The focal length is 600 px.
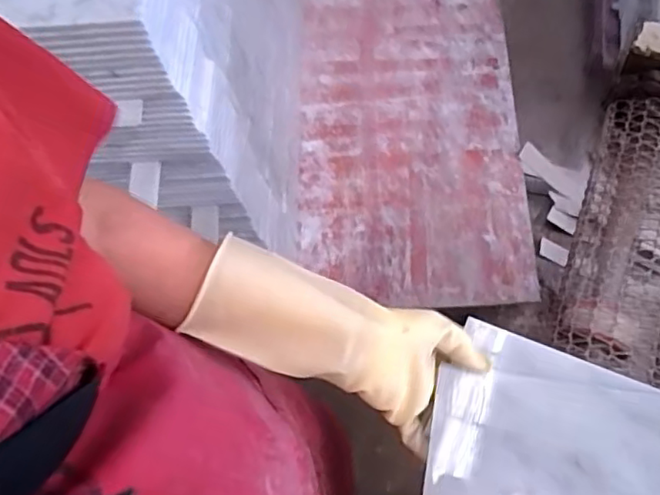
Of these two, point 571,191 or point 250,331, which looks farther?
point 571,191

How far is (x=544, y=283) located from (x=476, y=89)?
1.541 ft

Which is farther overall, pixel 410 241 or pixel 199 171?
pixel 410 241

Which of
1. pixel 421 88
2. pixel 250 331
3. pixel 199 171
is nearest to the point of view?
pixel 250 331

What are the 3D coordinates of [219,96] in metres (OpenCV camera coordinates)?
(-0.140, -0.199, 0.803)

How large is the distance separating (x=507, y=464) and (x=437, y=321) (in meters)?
0.123

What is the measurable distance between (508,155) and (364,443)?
65.8 centimetres

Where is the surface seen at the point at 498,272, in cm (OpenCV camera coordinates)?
(34.0, 4.8, 117.1)

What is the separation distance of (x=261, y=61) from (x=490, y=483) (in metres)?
0.791

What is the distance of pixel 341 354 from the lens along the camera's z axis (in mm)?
440

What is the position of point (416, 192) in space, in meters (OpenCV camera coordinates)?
(0.187, -0.118, 1.250)

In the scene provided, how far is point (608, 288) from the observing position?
54.2cm

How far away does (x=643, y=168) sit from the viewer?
1.920 feet

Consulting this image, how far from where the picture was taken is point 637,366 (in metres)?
0.505

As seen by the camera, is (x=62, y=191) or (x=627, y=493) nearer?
(x=62, y=191)

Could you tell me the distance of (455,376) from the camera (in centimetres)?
49.7

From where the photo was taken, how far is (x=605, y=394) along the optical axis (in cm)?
46.7

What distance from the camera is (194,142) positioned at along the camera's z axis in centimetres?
76.1

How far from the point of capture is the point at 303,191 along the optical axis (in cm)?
125.4

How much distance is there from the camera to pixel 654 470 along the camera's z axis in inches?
17.45

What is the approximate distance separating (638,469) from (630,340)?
11.6 cm

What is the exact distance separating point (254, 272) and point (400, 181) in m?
0.870

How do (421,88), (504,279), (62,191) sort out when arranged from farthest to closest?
(421,88) → (504,279) → (62,191)
